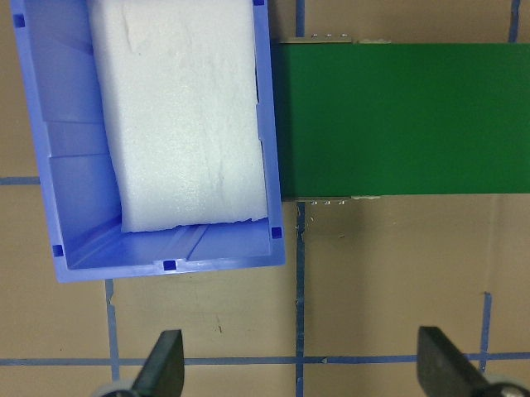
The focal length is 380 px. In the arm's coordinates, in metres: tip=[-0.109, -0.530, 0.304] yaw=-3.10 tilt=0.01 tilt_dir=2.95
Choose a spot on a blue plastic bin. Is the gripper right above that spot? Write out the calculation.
Blue plastic bin: at (91, 248)
Spot straight below the gripper: (280, 243)
Offset right in the image ≈ -0.181 m
Offset up in the image ≈ -0.010 m
Image right, in the arm's axes = (cos(yaw), sin(yaw)) = (cos(-3.10), sin(-3.10)) = (-0.999, -0.042)
Image up, in the arm's axes = (-sin(yaw), cos(yaw)) = (0.042, -0.999)
Move = offset right × image right + offset up × image up = -0.181 × (-0.999, -0.042) + (-0.010) × (0.042, -0.999) = (0.180, 0.018) m
New position = tip + move = (-0.109, -0.530) + (0.180, 0.018) = (0.071, -0.512) m
Distance to move = √(0.180² + 0.018²) = 0.181 m
Lined up (within 0.02 m)? 0.181 ≥ 0.02, so no
